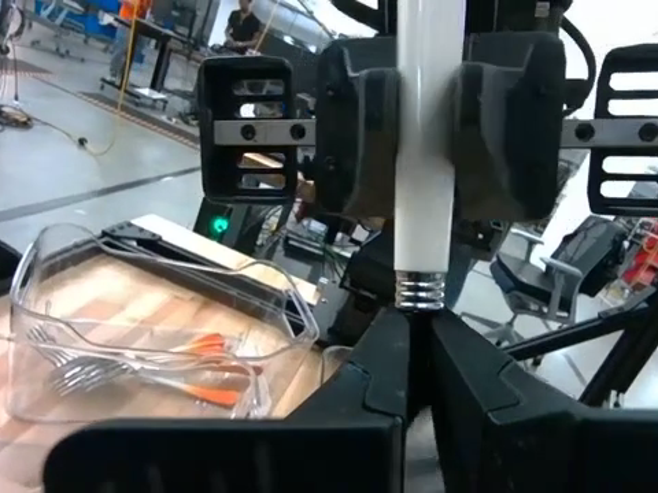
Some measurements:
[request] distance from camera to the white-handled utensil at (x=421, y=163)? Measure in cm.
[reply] 9.2 cm
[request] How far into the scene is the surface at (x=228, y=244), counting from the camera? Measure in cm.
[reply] 201.9 cm
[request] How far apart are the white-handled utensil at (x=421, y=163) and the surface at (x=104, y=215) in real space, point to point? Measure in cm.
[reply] 294.4 cm
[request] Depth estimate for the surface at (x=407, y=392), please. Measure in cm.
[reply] 6.7 cm
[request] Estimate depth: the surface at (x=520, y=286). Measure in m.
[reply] 2.630 m
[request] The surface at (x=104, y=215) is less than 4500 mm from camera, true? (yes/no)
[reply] yes
